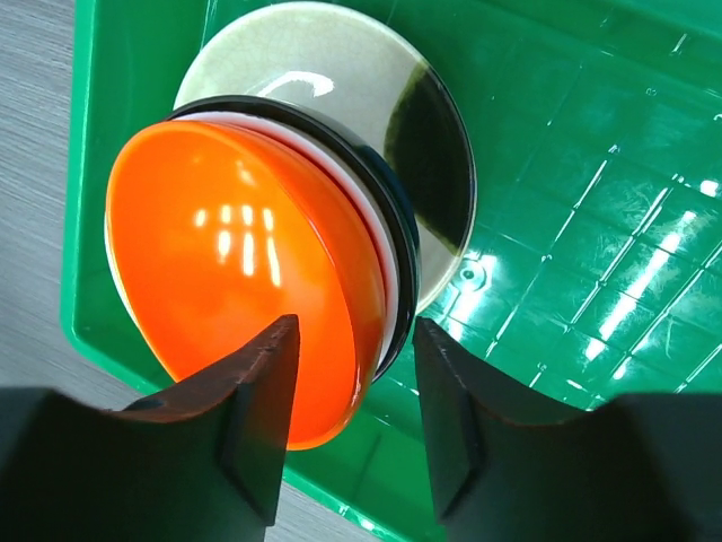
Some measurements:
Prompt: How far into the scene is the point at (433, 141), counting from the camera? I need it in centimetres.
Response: 18.1 cm

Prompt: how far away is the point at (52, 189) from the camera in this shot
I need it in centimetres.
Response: 29.1 cm

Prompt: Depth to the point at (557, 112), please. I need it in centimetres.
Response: 18.0 cm

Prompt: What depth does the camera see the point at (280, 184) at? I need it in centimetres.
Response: 11.1 cm

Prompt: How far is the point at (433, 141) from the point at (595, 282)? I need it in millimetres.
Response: 98 mm

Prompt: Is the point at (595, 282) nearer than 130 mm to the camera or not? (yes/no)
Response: No

